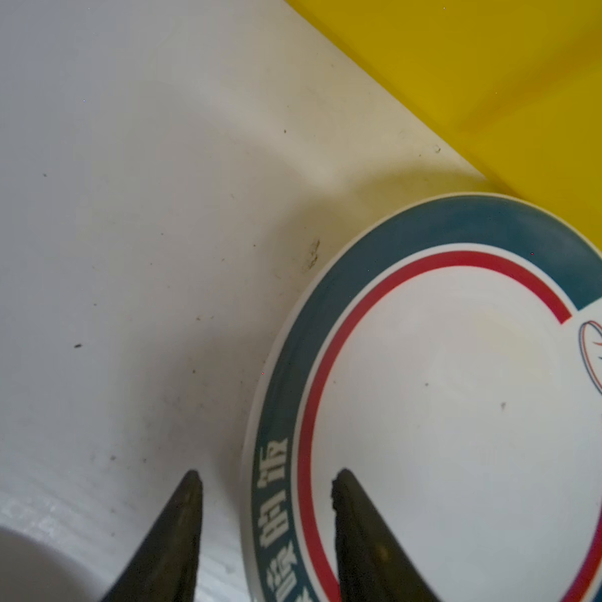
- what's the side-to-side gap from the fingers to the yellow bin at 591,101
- right 9.4 centimetres
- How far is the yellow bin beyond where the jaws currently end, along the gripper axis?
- 4.6 centimetres
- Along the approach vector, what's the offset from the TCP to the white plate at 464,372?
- 4.6 centimetres
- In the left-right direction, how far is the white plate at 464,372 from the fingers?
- right 8.1 centimetres
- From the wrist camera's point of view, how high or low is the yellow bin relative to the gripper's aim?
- up 9.0 centimetres
